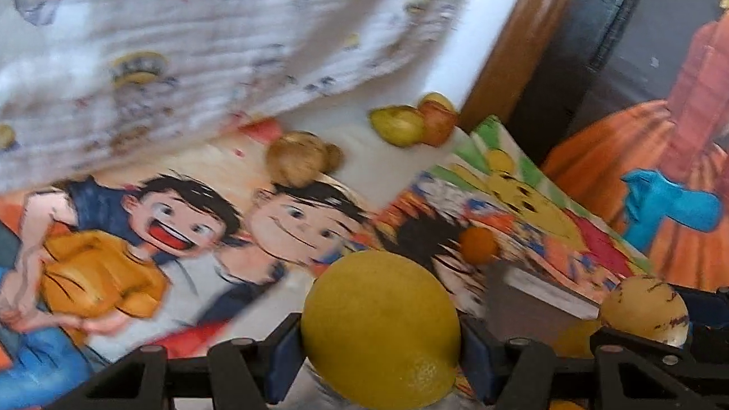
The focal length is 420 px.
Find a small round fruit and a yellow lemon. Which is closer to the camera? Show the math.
Small round fruit: at (478, 247), depth ≈ 34.4 cm
Yellow lemon: at (382, 336), depth ≈ 11.8 cm
Depths: 11.8 < 34.4
Answer: yellow lemon
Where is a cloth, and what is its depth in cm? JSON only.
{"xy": [94, 274], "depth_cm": 17.5}
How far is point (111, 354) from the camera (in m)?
0.15
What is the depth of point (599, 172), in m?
0.78
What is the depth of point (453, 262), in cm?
34.5
